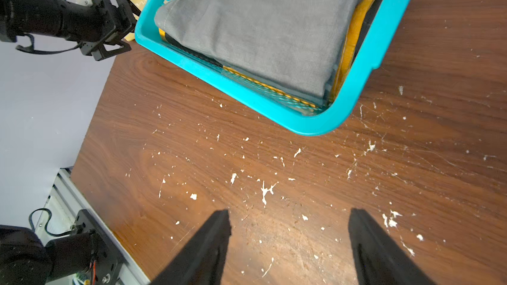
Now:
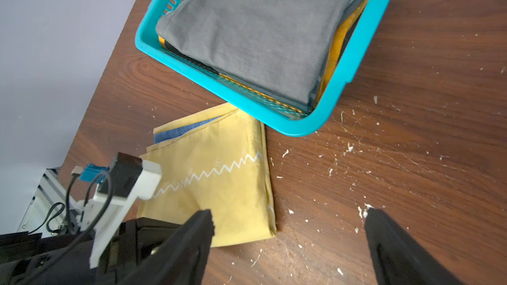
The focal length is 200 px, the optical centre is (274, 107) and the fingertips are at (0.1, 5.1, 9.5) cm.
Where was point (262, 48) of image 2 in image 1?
[269, 35]
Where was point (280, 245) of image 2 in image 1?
[293, 255]
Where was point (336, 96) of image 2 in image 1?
[358, 88]
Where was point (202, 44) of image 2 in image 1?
[203, 34]
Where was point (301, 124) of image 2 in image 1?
[316, 121]
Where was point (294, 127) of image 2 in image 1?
[308, 125]
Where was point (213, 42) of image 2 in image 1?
[214, 31]
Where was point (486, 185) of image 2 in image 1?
out of view
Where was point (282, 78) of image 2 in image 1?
[293, 68]
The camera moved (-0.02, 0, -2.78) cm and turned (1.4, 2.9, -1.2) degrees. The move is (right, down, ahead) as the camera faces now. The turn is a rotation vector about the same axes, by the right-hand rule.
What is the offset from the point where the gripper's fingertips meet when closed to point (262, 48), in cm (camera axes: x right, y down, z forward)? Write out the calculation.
Same point in image 1: (269, 35)
Lens distortion: small
Without the rotation = (269, 35) rotated by (-1.4, -2.9, 1.2) degrees = (260, 40)
Disparity in y = 40 - 48 = -8 px, too small to triangulate
Depth by eye ≈ 24.8 cm
Right of the camera ≈ -1.4 cm
Down from the camera ≈ -6.8 cm
From the fingertips = (right, down, depth) - fingertips = (-1.4, -6.8, 24.8) - (0.1, 5.1, 9.5) = (-1.5, -11.9, 15.3) cm
If I closed now, would that point be between the fingertips? no
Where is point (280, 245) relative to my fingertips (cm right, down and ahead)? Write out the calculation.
Same point in image 1: (293, 255)
Lens distortion: small
Without the rotation = (293, 255) rotated by (-1.4, -2.9, 1.2) degrees = (280, 262)
Disparity in y = 262 - 245 = 17 px
Pixels from centre = 262 - 107 = 155 px
Depth = (focal length × move down - pixels from centre × move ahead) / disparity = (200 × 0 - 155 × (-2.78)) / 17 = (0 - (-430.9)) / 17 = 430.9 / 17 = 25.3 cm
Right of the camera ≈ 0.7 cm
Down from the camera ≈ 16.2 cm
From the fingertips = (right, down, depth) - fingertips = (0.7, 16.2, 25.3) - (0.1, 5.1, 9.5) = (0.6, 11.1, 15.8) cm
If I closed now, would that point be between the fingertips? no
